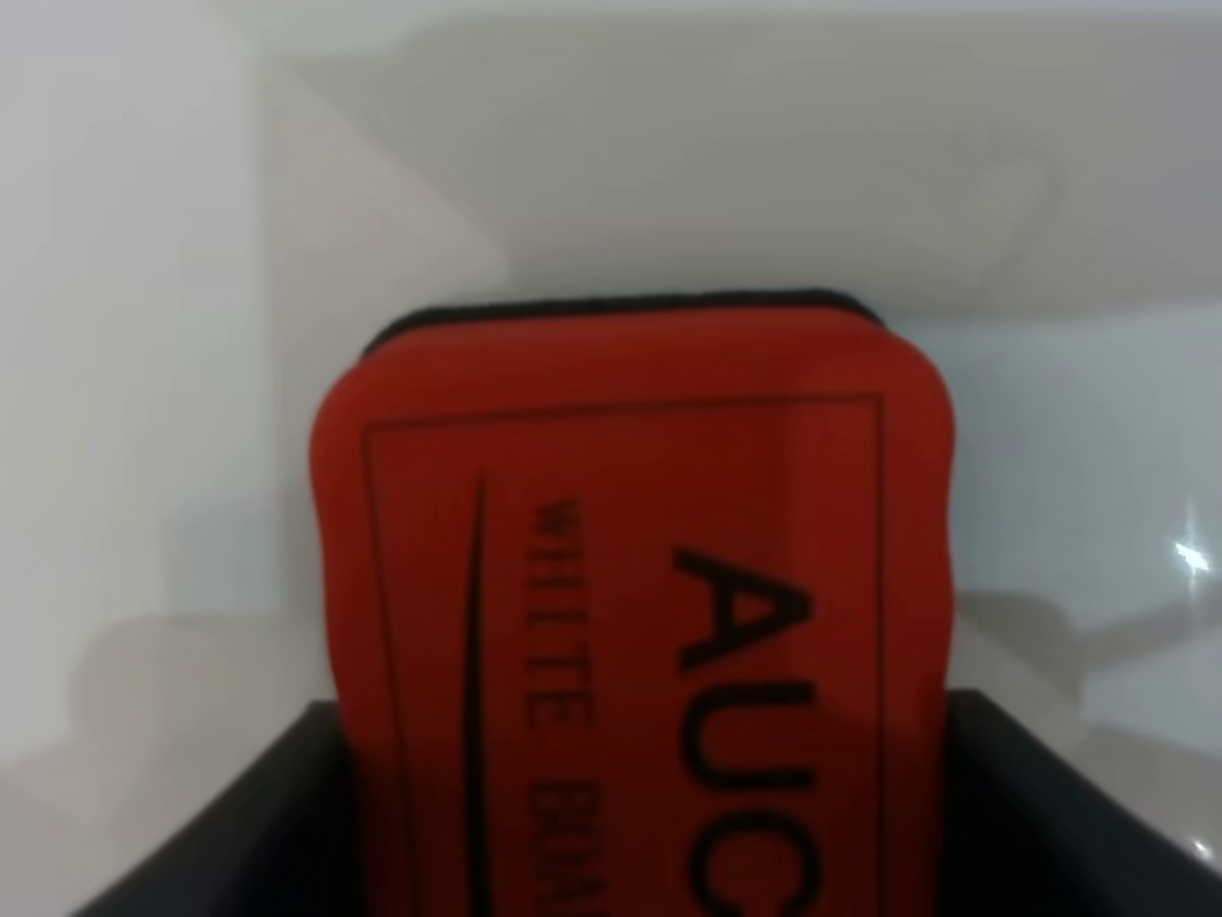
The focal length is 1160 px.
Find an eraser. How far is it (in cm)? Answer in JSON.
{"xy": [631, 612], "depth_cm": 9.3}
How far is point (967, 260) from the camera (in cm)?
12.3
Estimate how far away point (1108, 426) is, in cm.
12.9
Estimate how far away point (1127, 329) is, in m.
0.126
